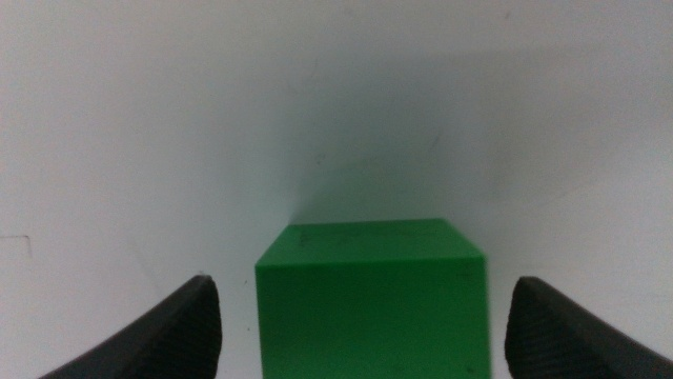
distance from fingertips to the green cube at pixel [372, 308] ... 1.6 cm
